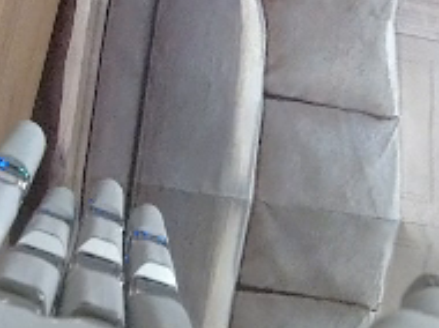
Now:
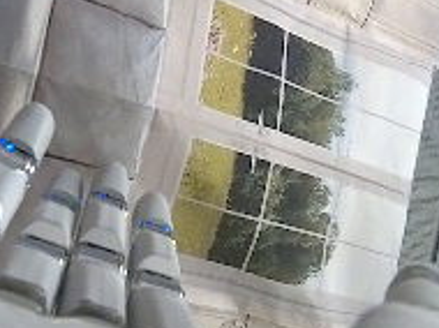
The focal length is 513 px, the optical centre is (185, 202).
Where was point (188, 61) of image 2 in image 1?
[432, 152]
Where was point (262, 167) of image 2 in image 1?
out of view
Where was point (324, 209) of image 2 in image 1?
out of view
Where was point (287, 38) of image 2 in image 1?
out of view
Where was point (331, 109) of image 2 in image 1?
out of view
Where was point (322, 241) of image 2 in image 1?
out of view
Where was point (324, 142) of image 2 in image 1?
out of view
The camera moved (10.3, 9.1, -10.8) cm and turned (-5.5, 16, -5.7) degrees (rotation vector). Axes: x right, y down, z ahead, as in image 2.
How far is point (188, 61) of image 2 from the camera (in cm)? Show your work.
Same point in image 1: (432, 152)
Lens distortion: small, but non-square pixels can throw off triangulation
Estimated depth ≈ 69.0 cm
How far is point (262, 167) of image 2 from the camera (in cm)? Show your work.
Same point in image 1: out of view, so can't triangulate
Estimated depth ≈ 72.4 cm
